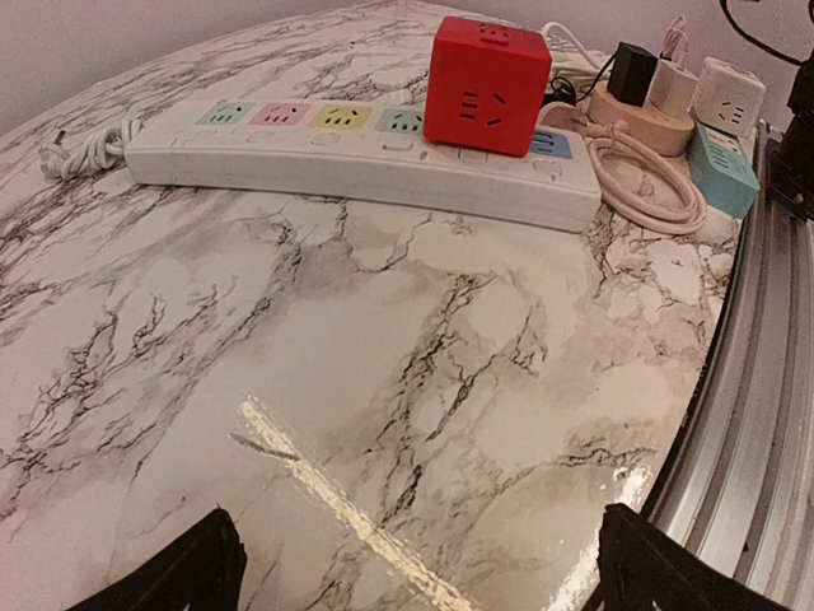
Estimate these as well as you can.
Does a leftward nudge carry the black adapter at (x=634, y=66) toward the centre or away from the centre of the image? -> toward the centre
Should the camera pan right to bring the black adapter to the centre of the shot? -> yes
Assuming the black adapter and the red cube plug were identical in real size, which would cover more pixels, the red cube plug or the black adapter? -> the red cube plug
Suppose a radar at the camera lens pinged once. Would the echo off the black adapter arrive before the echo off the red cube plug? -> no
